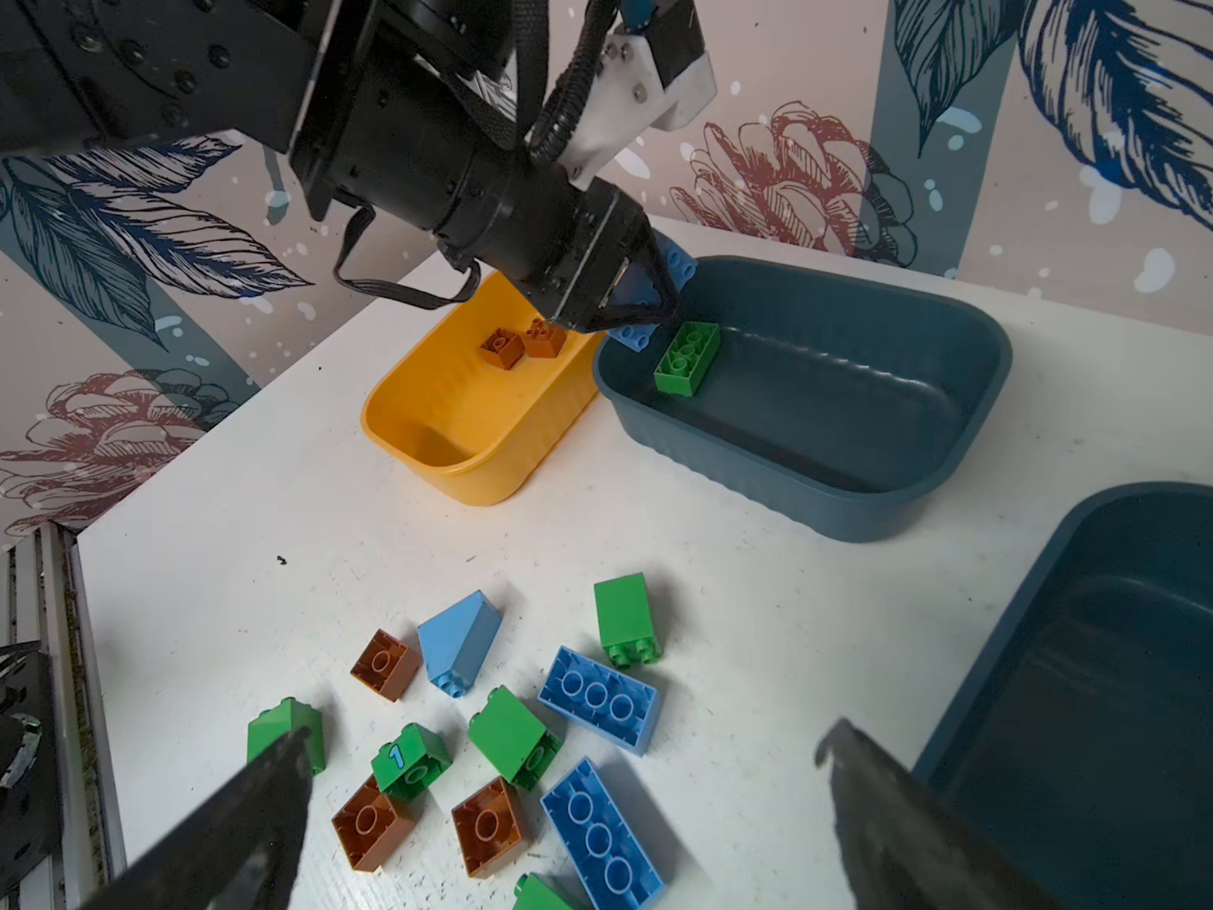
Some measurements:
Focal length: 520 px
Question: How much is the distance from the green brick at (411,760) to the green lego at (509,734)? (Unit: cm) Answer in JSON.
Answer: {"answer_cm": 6.0}

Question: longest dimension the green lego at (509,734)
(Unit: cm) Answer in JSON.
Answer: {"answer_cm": 4.9}

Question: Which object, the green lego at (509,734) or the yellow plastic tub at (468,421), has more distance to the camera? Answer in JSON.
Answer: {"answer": "yellow plastic tub"}

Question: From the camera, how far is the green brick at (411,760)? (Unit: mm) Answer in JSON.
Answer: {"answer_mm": 297}

